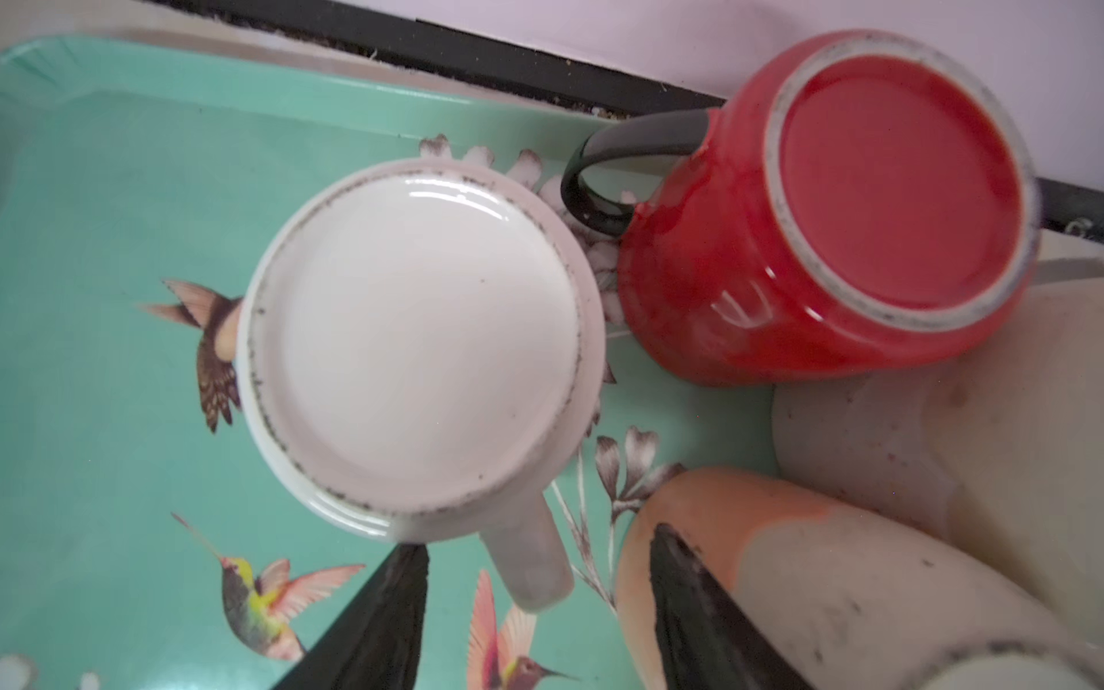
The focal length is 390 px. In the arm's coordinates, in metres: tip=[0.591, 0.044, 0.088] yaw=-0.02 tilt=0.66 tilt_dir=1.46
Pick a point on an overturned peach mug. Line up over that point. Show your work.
Overturned peach mug: pixel (746, 568)
Going straight down, the gripper lands at: (521, 492)
Offset right in the image: about 0.053 m
Offset up in the image: about -0.005 m
Image right, in the arm's axes = (cos(yaw), sin(yaw)) = (cos(-0.02), sin(-0.02)) = (1.000, -0.020)
Image up, in the arm's axes = (-sin(yaw), cos(yaw)) = (0.020, 1.000)
Move = offset right * image right + offset up * image up = 0.053 * (1.000, -0.020) + (-0.005) * (0.020, 1.000) = (0.053, -0.006) m
Target = tip + move = (0.591, 0.044) + (0.053, -0.006) = (0.644, 0.038) m
Distance to move = sqrt(0.053^2 + (-0.006)^2) = 0.053 m
Lined up before the move (within 0.02 m)? 0.053 >= 0.02, so no
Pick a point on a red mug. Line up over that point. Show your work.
Red mug: pixel (837, 239)
Going straight down, the gripper lands at: (521, 492)
Offset right in the image: about 0.069 m
Offset up in the image: about 0.066 m
Image right, in the arm's axes = (cos(yaw), sin(yaw)) = (cos(-0.02), sin(-0.02)) = (1.000, -0.020)
Image up, in the arm's axes = (-sin(yaw), cos(yaw)) = (0.020, 1.000)
Move = offset right * image right + offset up * image up = 0.069 * (1.000, -0.020) + 0.066 * (0.020, 1.000) = (0.070, 0.065) m
Target = tip + move = (0.591, 0.044) + (0.070, 0.065) = (0.661, 0.109) m
Distance to move = sqrt(0.070^2 + 0.065^2) = 0.096 m
Lined up before the move (within 0.02 m)? 0.096 >= 0.02, so no
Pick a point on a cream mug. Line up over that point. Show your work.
Cream mug: pixel (985, 418)
Going straight down, the gripper lands at: (521, 492)
Offset right in the image: about 0.108 m
Offset up in the image: about 0.028 m
Image right, in the arm's axes = (cos(yaw), sin(yaw)) = (cos(-0.02), sin(-0.02)) = (1.000, -0.020)
Image up, in the arm's axes = (-sin(yaw), cos(yaw)) = (0.020, 1.000)
Move = offset right * image right + offset up * image up = 0.108 * (1.000, -0.020) + 0.028 * (0.020, 1.000) = (0.109, 0.026) m
Target = tip + move = (0.591, 0.044) + (0.109, 0.026) = (0.700, 0.070) m
Distance to move = sqrt(0.109^2 + 0.026^2) = 0.112 m
Lined up before the move (within 0.02 m)? 0.112 >= 0.02, so no
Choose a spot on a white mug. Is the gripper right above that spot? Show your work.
White mug: pixel (411, 352)
Going straight down, the gripper lands at: (521, 492)
Offset right in the image: about -0.026 m
Offset up in the image: about 0.042 m
Image right, in the arm's axes = (cos(yaw), sin(yaw)) = (cos(-0.02), sin(-0.02)) = (1.000, -0.020)
Image up, in the arm's axes = (-sin(yaw), cos(yaw)) = (0.020, 1.000)
Move = offset right * image right + offset up * image up = -0.026 * (1.000, -0.020) + 0.042 * (0.020, 1.000) = (-0.025, 0.043) m
Target = tip + move = (0.591, 0.044) + (-0.025, 0.043) = (0.566, 0.087) m
Distance to move = sqrt((-0.025)^2 + 0.043^2) = 0.050 m
Lined up (within 0.02 m)? 0.050 >= 0.02, so no
